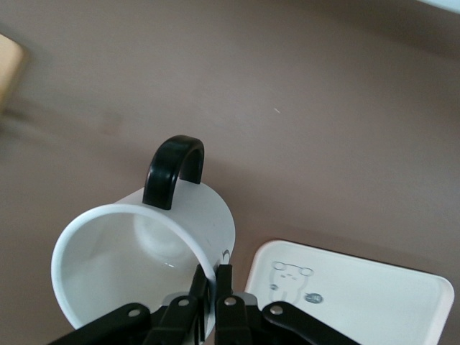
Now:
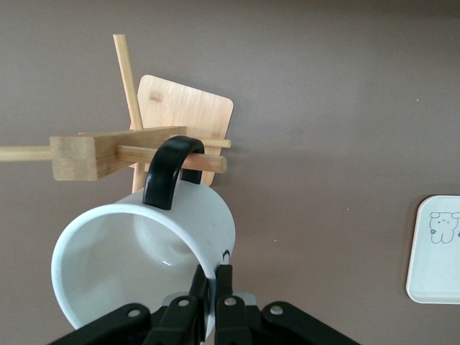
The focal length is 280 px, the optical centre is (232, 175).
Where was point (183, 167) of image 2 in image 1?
moved
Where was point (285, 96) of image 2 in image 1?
[100, 62]
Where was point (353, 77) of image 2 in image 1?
[197, 59]
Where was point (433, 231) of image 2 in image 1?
[273, 287]
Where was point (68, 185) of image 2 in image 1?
out of view
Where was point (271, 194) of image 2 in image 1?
[62, 190]
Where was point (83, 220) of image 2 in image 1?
moved
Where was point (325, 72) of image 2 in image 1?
[160, 43]
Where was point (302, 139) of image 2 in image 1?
[116, 125]
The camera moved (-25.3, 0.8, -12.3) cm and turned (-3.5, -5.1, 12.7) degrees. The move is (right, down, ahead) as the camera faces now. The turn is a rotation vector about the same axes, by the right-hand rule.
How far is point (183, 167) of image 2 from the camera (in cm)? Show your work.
Match in image 1: it moved, so can't triangulate
Depth by eye ≈ 16.8 cm
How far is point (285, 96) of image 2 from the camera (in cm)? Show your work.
Match in image 1: (100, 62)
Lens distortion: small
With the camera's turn undone = (100, 62) rotated by (3.5, 5.1, -12.7) degrees = (104, 76)
Disparity in x = 104 - 285 = -181 px
Pixels from centre = 104 - 232 = -128 px
Depth = (focal length × move right - pixels from centre × move ahead) / disparity = (280 × (-25.3) - (-128) × (-12.3)) / (-181) = (-7084 - 1574.4) / (-181) = -8658.4 / (-181) = 47.8 cm
